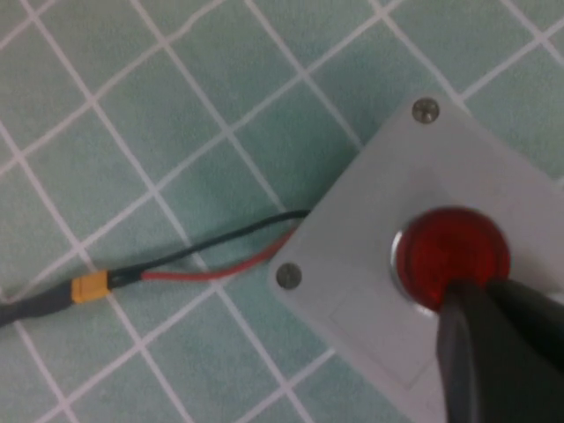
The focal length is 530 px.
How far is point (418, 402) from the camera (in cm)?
14.6
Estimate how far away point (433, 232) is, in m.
0.131
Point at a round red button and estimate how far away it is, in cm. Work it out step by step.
Location: (445, 251)
Endpoints: (398, 278), (497, 228)
Apparent size = sqrt((497 - 398)^2 + (278 - 228)^2) = 111 px
Physical size: about 2.6 cm
Distance = focal length * physical size / apparent size = 530 * 2.6 / 111 = 12.4 cm
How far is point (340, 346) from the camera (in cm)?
15.0
